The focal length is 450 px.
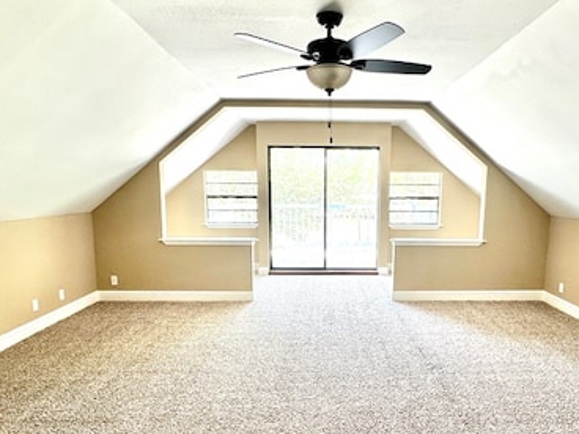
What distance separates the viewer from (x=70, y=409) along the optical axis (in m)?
3.04

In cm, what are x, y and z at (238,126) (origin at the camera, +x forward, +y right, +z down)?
(785, -81, -149)

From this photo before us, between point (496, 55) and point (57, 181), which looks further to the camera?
point (57, 181)

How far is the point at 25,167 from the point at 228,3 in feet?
7.12

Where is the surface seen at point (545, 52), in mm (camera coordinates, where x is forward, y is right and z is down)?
(3046, 1779, -1131)

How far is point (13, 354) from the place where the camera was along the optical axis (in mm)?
4105

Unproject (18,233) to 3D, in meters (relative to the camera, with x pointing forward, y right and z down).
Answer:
(4.57, -2.54, 0.18)

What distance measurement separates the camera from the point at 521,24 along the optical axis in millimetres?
2972

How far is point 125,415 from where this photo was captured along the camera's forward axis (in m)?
2.92

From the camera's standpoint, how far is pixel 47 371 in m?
3.71

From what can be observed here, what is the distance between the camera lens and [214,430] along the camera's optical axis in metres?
2.70

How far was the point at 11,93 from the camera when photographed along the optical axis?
2983 mm

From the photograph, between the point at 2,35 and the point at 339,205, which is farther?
the point at 339,205

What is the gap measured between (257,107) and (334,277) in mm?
3020

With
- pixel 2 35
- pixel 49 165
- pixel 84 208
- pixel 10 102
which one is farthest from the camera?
pixel 84 208

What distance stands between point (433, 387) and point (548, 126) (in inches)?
95.3

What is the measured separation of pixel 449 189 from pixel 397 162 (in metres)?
1.05

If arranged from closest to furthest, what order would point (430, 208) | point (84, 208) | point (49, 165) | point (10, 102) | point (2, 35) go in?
point (2, 35) < point (10, 102) < point (49, 165) < point (84, 208) < point (430, 208)

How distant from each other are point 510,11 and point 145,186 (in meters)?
4.48

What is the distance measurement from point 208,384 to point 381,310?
8.39ft

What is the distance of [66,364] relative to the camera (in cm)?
386

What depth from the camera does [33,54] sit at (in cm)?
283

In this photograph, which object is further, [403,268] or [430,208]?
[430,208]
